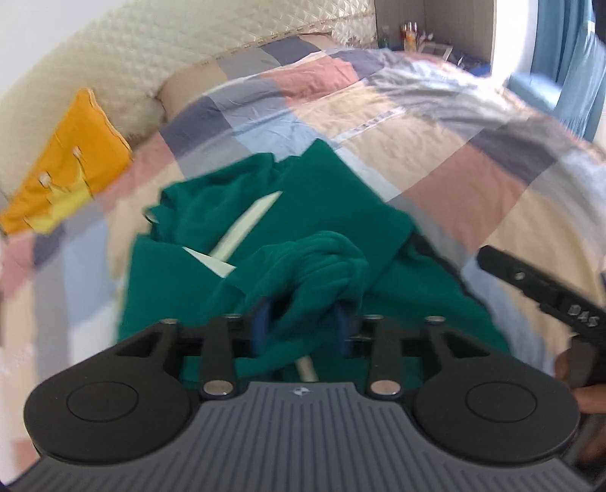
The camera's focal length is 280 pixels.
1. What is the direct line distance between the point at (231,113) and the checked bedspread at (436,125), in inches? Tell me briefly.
The point at (231,113) and the checked bedspread at (436,125) sit about 20.7 in from each other.
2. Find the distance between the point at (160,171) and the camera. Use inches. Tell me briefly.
Seen from the camera, the point at (160,171) lies at a depth of 25.3 in.
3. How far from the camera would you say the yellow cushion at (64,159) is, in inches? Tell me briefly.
The camera sees the yellow cushion at (64,159) at a depth of 25.4 in.
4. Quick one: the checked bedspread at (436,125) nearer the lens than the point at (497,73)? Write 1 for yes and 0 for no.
1
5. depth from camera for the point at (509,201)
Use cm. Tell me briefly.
Seen from the camera, the point at (509,201) lies at a depth of 43.0 cm.
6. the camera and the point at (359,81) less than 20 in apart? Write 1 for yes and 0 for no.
0
